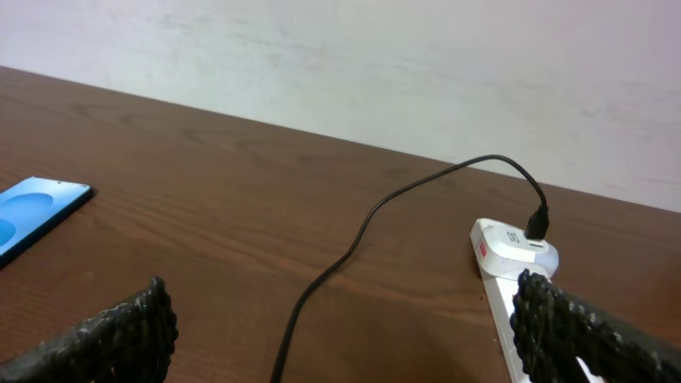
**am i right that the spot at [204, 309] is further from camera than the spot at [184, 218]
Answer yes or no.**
no

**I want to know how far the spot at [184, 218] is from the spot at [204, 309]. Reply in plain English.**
The distance of the spot at [184, 218] from the spot at [204, 309] is about 12.9 cm.

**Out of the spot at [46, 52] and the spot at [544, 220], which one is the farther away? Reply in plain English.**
Of the spot at [46, 52] and the spot at [544, 220], the one farther from the camera is the spot at [46, 52].

